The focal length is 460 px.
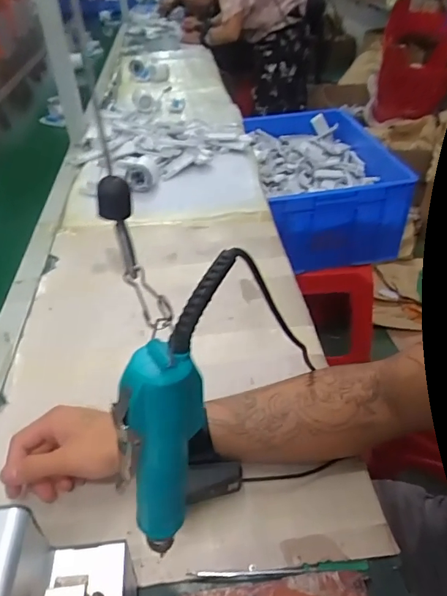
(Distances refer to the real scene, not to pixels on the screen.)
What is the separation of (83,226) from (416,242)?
148.6cm

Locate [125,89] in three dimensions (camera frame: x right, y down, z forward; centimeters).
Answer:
(-30.9, -66.0, 147.0)

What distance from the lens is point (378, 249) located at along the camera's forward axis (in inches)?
46.14

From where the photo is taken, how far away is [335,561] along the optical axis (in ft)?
1.306

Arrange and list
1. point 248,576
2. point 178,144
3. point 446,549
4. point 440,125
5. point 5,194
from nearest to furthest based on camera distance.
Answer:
point 248,576 → point 446,549 → point 178,144 → point 5,194 → point 440,125

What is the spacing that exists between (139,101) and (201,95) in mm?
199

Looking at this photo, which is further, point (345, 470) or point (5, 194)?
point (5, 194)

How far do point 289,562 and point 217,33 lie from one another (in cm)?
192.0

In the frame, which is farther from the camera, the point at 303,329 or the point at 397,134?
the point at 397,134

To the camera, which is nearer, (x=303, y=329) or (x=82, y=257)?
(x=303, y=329)

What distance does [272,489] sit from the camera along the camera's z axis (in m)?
0.462

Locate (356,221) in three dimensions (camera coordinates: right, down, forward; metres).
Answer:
(0.314, -0.182, 1.101)

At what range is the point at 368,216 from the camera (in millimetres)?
1097

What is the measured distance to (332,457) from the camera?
457 mm

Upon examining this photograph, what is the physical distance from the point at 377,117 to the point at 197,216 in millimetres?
1765

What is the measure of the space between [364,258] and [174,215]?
554 mm

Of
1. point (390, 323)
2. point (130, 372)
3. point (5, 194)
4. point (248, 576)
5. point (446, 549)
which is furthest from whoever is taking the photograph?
point (390, 323)

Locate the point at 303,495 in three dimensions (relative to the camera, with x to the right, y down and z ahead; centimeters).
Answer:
(7.9, 19.5, 45.9)

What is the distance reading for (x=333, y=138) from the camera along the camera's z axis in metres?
1.394

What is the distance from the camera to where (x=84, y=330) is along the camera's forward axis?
654 mm

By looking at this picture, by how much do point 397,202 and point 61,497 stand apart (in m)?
0.950

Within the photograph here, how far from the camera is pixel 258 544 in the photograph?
0.417 meters

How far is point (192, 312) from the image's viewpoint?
238 mm
